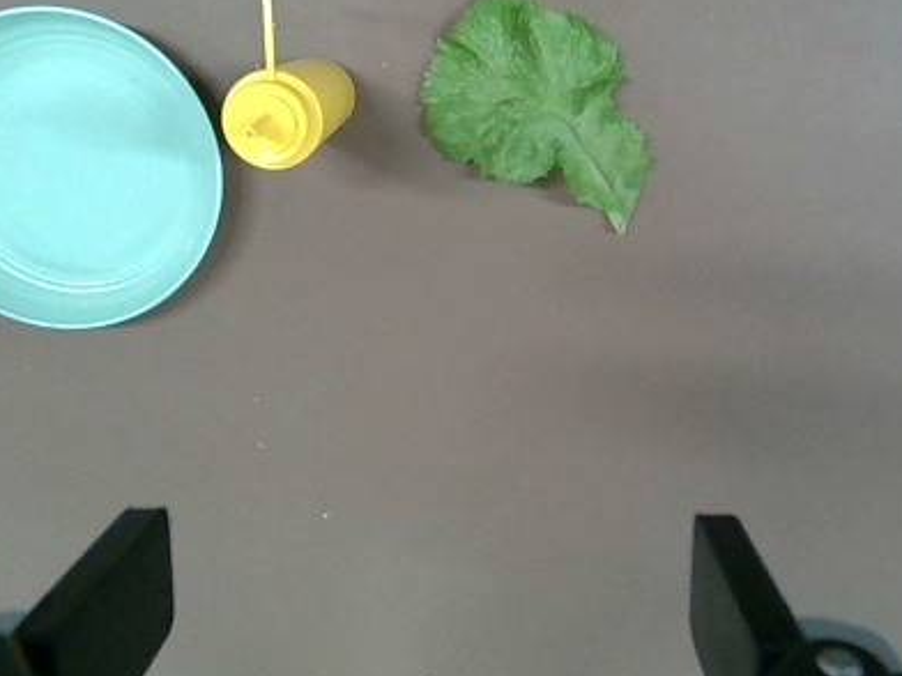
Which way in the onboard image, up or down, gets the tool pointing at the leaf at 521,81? up
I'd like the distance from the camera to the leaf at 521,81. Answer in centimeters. 53.3
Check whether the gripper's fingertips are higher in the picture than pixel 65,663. yes
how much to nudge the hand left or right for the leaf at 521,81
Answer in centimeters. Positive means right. 2.8
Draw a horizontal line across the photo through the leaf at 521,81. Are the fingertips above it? no
